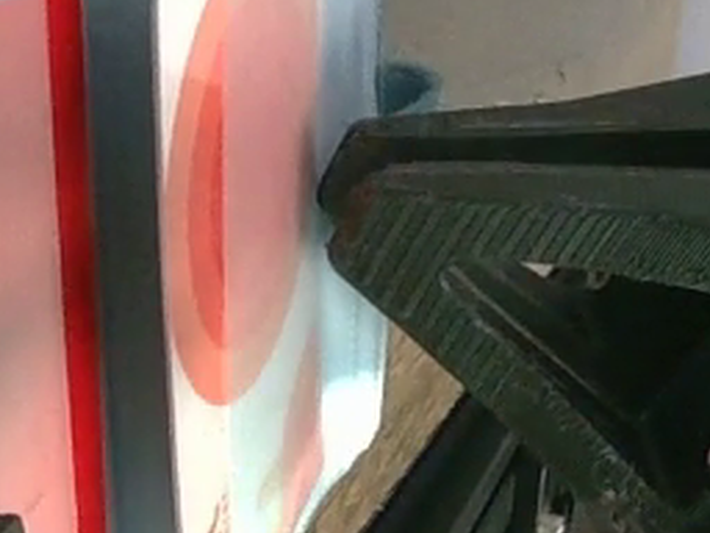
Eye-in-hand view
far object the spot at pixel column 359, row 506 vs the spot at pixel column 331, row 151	spot at pixel column 359, row 506
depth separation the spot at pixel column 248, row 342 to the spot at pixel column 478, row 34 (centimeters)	12.4
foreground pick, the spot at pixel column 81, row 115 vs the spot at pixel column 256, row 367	spot at pixel column 81, row 115
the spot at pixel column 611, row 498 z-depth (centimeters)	15.7
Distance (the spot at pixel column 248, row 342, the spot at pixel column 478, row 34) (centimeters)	14.5
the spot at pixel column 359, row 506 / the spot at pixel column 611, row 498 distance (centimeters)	8.8
